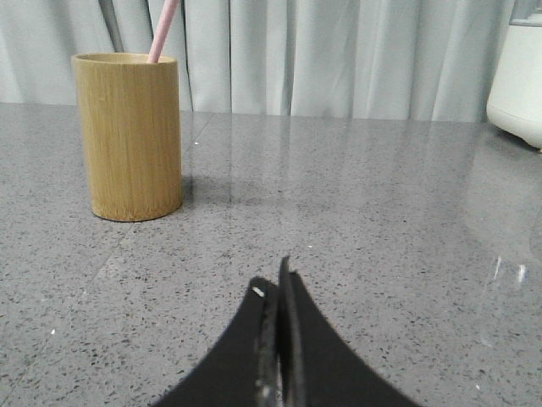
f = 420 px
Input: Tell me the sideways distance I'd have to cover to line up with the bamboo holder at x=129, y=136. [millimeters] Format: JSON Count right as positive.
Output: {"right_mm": -113}
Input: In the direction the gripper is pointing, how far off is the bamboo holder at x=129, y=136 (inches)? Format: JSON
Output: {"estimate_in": 8.9}
